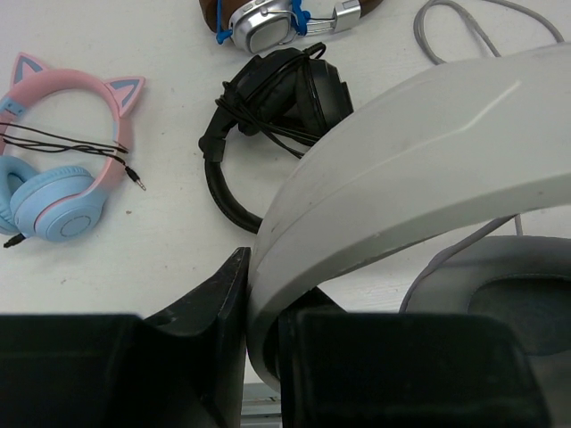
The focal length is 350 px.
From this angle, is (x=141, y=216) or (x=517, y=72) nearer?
(x=517, y=72)

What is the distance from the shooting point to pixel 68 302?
0.42 meters

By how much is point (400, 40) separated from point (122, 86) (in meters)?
0.31

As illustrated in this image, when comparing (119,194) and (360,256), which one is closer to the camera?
(360,256)

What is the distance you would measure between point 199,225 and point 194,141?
0.10m

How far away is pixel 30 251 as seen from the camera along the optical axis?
1.412ft

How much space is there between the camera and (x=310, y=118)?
1.032 feet

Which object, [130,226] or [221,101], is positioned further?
[130,226]

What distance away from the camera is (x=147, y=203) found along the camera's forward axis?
0.41 m

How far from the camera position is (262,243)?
0.10 meters

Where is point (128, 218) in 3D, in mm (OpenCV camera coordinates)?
(-179, 1, 414)

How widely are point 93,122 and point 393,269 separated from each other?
15.35 inches

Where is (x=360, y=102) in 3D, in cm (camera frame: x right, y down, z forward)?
(8.9, -12.5, 38.0)

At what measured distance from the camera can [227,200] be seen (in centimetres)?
36.6

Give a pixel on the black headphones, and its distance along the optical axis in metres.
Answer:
(277, 98), 0.318 metres

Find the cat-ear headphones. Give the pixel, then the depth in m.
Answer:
(62,177), 0.359 m

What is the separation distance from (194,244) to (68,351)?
1.239 ft

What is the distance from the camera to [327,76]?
316 mm

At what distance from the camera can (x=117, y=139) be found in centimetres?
37.6
